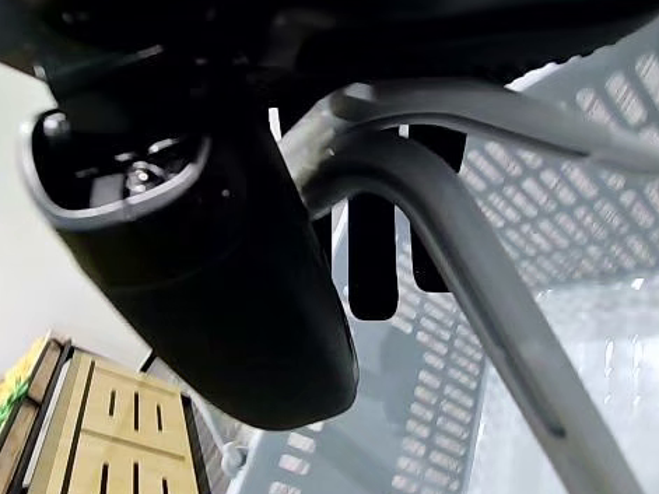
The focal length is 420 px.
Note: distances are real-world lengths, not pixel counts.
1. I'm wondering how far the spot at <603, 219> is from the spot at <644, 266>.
52 millimeters
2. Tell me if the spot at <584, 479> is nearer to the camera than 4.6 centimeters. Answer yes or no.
No
